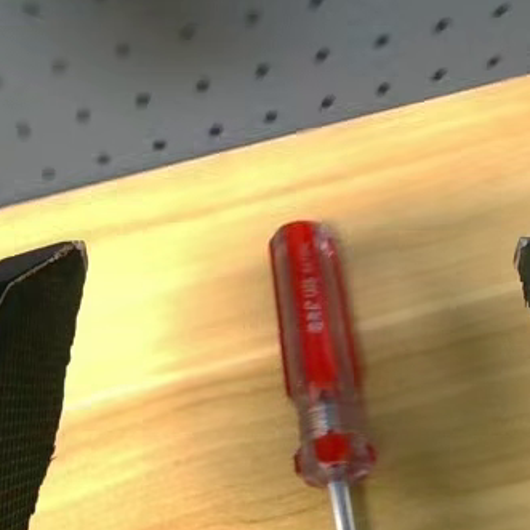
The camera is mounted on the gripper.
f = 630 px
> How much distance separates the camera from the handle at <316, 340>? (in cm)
19.3 centimeters.
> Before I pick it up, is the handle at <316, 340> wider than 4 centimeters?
no
